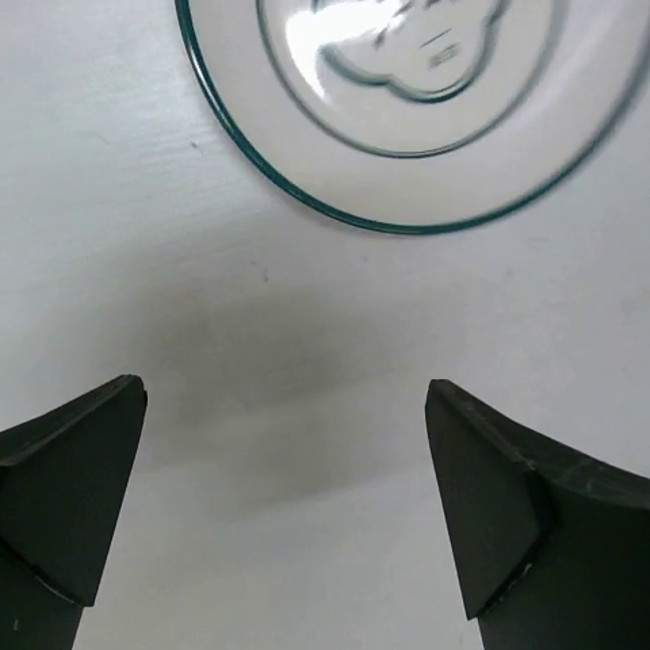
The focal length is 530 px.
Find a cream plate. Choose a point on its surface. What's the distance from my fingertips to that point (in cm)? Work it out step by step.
Where the fingertips would meet: pixel (282, 390), depth: about 14.9 cm
Cream plate: pixel (406, 115), depth: about 21.2 cm
Ahead = object depth - fingertip depth = 21.2 - 14.9 = 6.3 cm
Right of the fingertips: about 4.8 cm
Down from the fingertips: about -10.3 cm
Straight-line distance = sqrt(ahead^2 + right^2 + down^2) = sqrt(6.3^2 + 4.8^2 + (-10.3)^2) = 13.0 cm
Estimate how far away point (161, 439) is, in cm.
24.5
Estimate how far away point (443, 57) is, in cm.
20.7
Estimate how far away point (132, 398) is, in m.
0.144
